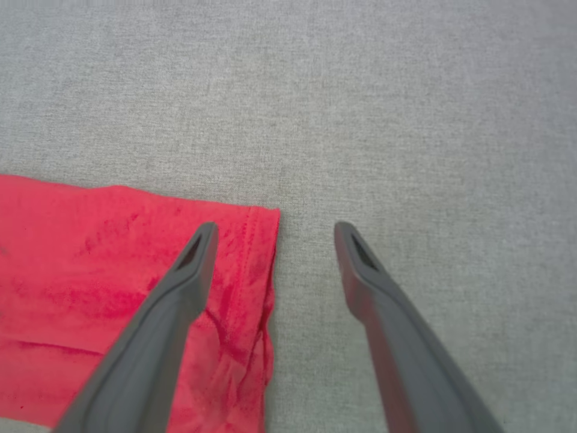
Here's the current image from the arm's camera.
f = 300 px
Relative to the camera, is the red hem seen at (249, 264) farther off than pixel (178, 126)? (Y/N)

N

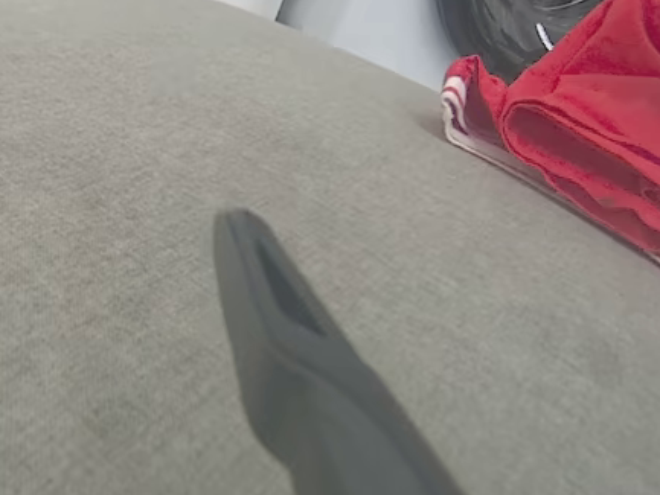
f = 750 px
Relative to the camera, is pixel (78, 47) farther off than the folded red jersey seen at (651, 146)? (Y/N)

N

